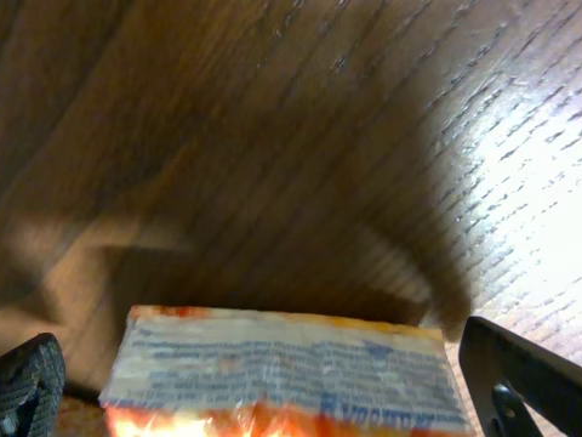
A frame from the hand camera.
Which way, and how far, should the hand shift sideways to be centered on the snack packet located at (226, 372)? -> 0.005 meters left
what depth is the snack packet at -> 0.081 meters
